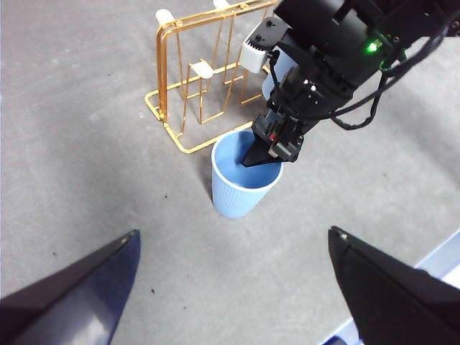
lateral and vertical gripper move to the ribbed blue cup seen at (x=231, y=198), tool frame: 0.5 cm to the left, 9.2 cm down
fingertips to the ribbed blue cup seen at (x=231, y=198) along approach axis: 23.8 cm
